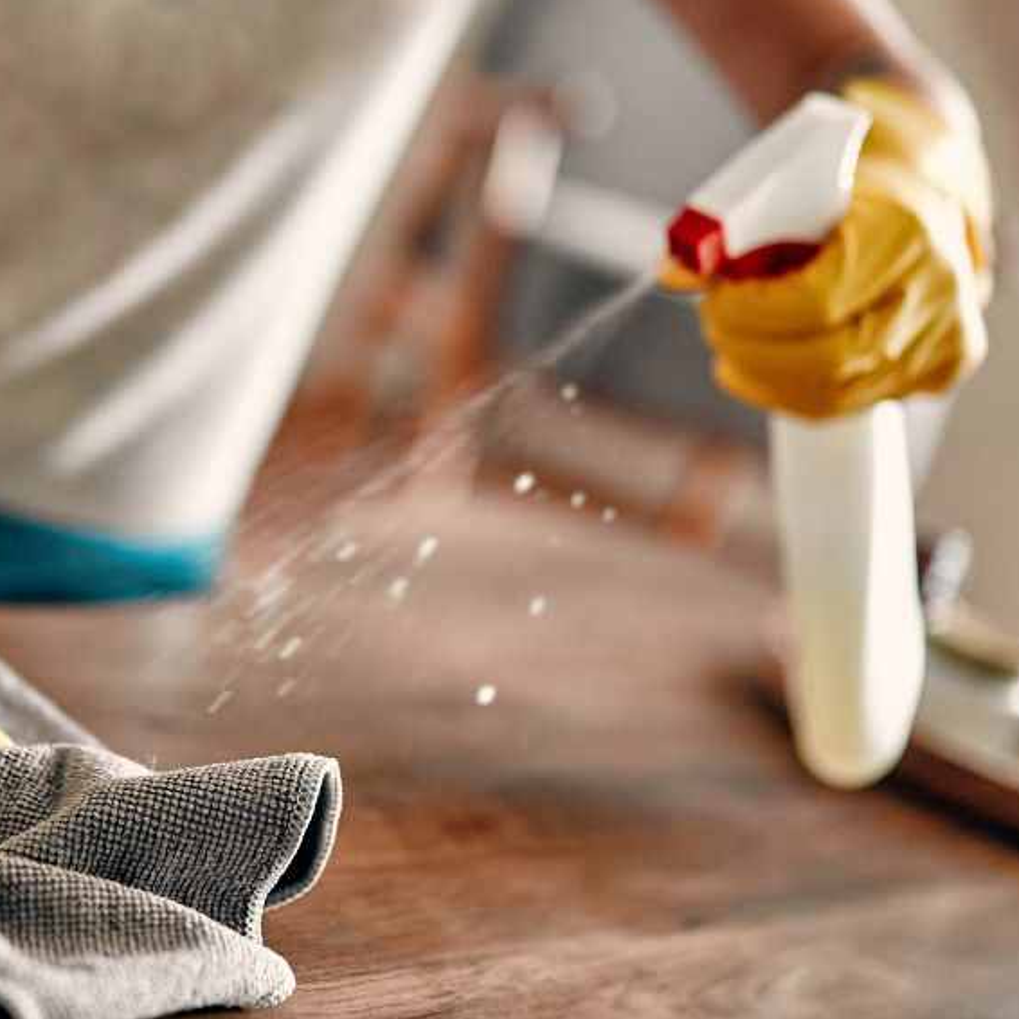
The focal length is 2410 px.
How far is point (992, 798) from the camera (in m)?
1.170
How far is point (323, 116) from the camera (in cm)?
119.5
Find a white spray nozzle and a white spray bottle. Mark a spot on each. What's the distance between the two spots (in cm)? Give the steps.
White spray nozzle: at (775, 191), depth ≈ 89.1 cm
White spray bottle: at (823, 463), depth ≈ 95.2 cm
Gap in the image plane ≈ 10.8 cm
Depth gap = 95.2 - 89.1 = 6.1 cm
Straight-line distance = sqrt(gap in the image plane^2 + depth gap^2) = sqrt(10.8^2 + 6.1^2) = 12.4 cm
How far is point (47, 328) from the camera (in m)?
1.169
